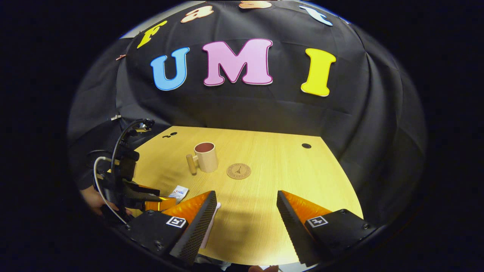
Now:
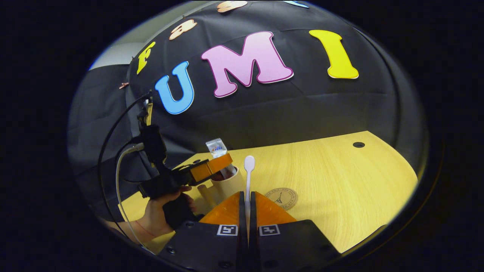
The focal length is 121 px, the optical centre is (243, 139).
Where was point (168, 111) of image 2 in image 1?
[158, 86]
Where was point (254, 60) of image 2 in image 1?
[245, 63]
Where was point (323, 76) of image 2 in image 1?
[296, 88]
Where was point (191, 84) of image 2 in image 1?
[185, 69]
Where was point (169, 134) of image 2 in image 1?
[151, 106]
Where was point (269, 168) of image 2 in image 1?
[234, 148]
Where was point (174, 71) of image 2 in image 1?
[173, 54]
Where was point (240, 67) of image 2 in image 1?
[232, 65]
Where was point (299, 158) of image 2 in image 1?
[257, 145]
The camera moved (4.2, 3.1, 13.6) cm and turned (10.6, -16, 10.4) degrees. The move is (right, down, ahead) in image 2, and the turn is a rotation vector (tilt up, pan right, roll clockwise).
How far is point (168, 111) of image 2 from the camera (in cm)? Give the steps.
Match in image 1: (158, 86)
Lens distortion: too large to triangulate
Depth ≈ 62.2 cm
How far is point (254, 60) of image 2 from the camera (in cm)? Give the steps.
Match in image 1: (245, 63)
Lens distortion: too large to triangulate
Depth ≈ 39.0 cm
